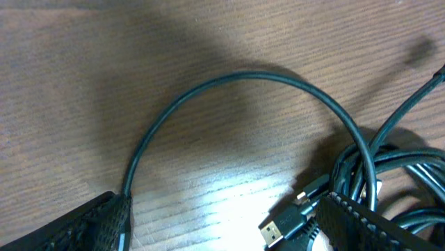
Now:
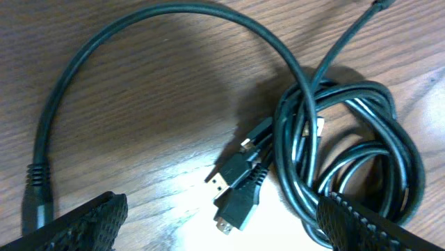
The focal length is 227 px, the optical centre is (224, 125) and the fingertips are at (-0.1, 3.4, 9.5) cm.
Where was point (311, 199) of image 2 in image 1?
out of view
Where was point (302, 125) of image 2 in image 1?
[360, 187]
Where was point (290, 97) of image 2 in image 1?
[348, 158]
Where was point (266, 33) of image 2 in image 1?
[330, 100]
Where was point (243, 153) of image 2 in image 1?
[298, 205]
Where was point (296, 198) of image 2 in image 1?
out of view
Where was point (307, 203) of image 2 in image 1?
out of view
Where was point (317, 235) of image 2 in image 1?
out of view
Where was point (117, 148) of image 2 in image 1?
[186, 189]
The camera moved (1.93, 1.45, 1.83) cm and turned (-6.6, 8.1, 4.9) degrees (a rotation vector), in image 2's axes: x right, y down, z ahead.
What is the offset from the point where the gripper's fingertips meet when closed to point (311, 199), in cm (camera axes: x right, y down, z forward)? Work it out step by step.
Match in image 1: out of view, so can't triangulate
Depth by eye ≈ 13.3 cm
Right of the camera = (x − centre x) × depth ÷ focal length = (311 − 224) × 13.3 ÷ 227 = 5.1 cm
Down from the camera = (y − centre y) × depth ÷ focal length = (199 − 125) × 13.3 ÷ 227 = 4.3 cm
From the fingertips = (right, down, depth) − fingertips = (5.1, 4.3, 13.3) − (-0.1, 3.4, 9.5) = (5.2, 0.9, 3.8) cm
If I closed now, would that point be between the fingertips? no
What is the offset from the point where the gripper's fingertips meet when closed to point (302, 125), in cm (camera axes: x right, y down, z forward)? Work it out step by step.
Match in image 1: (360, 187)
Lens distortion: small
Without the rotation = (360, 187) rotated by (6.6, -8.1, -4.9) degrees = (321, 147)
Shift in y = 147 − 125 = 22 px
Pixels from centre = 147 − 125 = 22 px
Depth = (focal length × move down − pixels from centre × move ahead) ÷ shift = (227 × 1.45 − 22 × 1.83) ÷ 22 = (329.15 − 40.26) ÷ 22 = 288.89 ÷ 22 = 13.1 cm
Right of the camera = (x − centre x) × depth ÷ focal length = (302 − 224) × 13.1 ÷ 227 = 4.5 cm
Down from the camera = (y − centre y) × depth ÷ focal length = (125 − 125) × 13.1 ÷ 227 = 0.0 cm
From the fingertips = (right, down, depth) − fingertips = (4.5, 0.0, 13.1) − (-0.1, 3.4, 9.5) = (4.6, -3.4, 3.6) cm
If I closed now, would that point be between the fingertips? no
